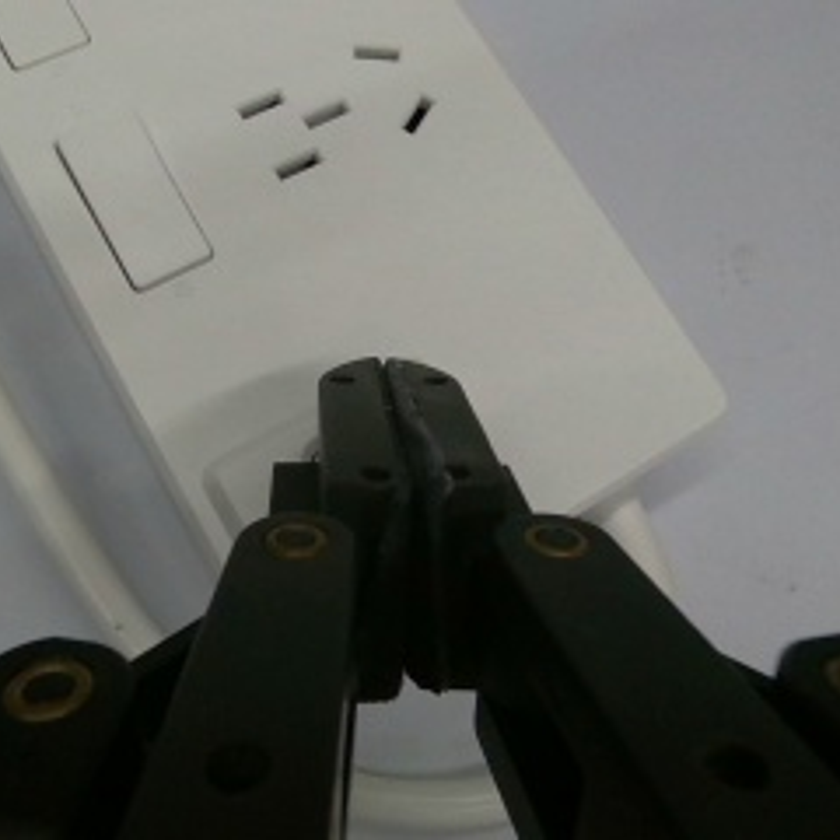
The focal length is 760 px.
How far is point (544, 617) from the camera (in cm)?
6.3
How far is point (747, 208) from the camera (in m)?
0.163
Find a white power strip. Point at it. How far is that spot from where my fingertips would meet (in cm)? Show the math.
Where the fingertips would meet: at (394, 470), depth ≈ 11.4 cm
White power strip: at (306, 201), depth ≈ 12.4 cm
Ahead = object depth - fingertip depth = 12.4 - 11.4 = 1.0 cm
Right of the fingertips ≈ -1.3 cm
Down from the fingertips ≈ -4.3 cm
Total distance = √(ahead² + right² + down²) = √(1.0² + (-1.3)² + (-4.3)²) = 4.6 cm
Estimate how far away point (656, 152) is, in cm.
16.4
